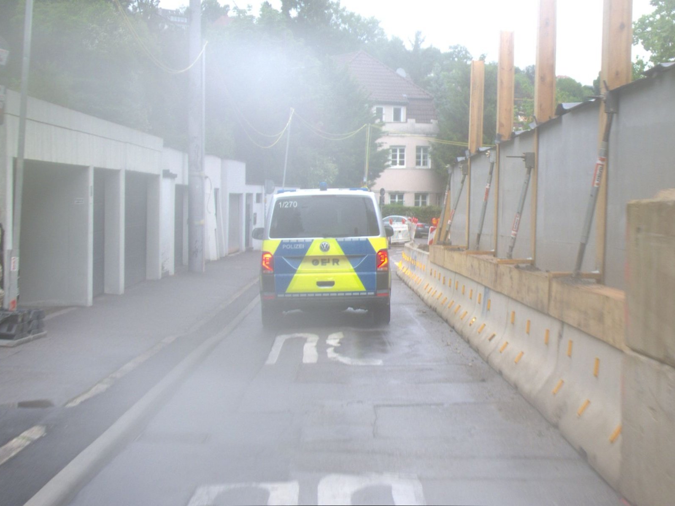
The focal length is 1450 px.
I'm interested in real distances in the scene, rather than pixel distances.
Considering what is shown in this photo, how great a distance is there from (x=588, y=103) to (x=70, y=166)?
37.0ft

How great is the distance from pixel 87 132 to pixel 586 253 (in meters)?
10.2

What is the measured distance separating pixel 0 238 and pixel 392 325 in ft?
18.2

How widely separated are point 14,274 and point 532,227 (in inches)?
240

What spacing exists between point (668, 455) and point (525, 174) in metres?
11.6

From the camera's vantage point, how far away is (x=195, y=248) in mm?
40936

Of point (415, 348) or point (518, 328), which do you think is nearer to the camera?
point (518, 328)

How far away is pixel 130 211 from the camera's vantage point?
26.2 metres

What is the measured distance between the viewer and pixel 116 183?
26008 mm

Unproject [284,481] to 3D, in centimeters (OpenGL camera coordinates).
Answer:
(-30, -127, -808)

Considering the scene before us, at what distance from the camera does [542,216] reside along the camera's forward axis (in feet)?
54.3

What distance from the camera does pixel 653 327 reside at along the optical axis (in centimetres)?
748

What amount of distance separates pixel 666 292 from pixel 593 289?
127 inches

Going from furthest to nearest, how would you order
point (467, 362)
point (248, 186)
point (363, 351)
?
point (248, 186) > point (363, 351) > point (467, 362)

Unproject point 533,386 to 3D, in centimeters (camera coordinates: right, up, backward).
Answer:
(168, -114, -1239)

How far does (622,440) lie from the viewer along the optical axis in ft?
27.7

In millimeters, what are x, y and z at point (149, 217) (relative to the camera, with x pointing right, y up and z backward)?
(-3944, 740, -30318)

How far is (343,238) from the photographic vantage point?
1943 cm

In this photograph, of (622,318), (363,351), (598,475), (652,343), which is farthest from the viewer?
(363,351)

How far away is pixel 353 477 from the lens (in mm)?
8261

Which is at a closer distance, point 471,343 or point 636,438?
point 636,438

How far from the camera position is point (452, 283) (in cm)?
2439

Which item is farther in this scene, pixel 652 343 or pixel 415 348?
pixel 415 348
